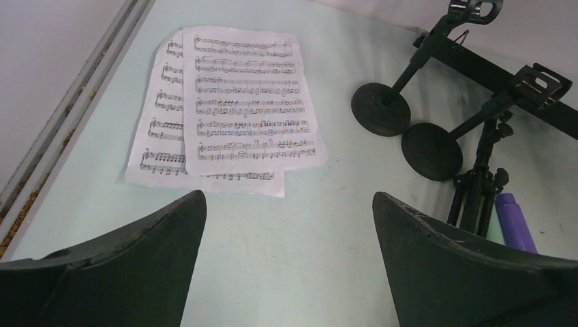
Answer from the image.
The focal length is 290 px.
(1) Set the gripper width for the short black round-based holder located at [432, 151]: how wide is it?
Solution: The breadth of the short black round-based holder located at [432, 151] is about 11.0cm.
